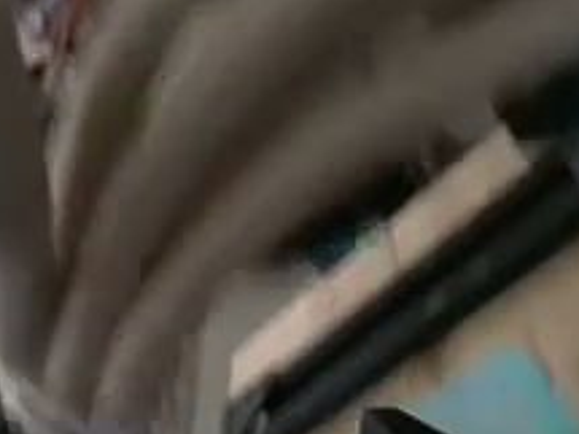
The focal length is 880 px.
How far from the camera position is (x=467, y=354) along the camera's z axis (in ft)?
1.885

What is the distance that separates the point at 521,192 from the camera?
617 mm

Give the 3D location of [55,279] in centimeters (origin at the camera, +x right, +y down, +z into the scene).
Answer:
(-2.3, 0.6, 8.1)

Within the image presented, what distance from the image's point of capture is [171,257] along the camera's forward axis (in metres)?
0.083

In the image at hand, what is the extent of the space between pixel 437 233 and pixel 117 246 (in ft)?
2.014

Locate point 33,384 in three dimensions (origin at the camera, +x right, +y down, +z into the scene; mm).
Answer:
(-26, 17, 84)

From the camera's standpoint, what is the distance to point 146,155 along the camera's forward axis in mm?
80

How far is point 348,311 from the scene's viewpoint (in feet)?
2.281

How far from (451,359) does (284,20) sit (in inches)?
20.70

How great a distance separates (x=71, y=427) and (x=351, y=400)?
559 mm

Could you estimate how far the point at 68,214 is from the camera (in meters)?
0.081

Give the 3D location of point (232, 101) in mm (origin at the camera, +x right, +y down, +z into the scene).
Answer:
(-5, -10, 79)

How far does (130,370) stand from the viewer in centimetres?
8.4

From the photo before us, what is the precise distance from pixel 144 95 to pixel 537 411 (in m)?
0.356

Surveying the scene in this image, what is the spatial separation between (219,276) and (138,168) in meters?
0.013

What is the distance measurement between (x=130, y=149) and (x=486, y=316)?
1.741 ft

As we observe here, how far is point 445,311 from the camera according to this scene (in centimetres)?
60.3

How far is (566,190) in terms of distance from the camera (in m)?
0.585
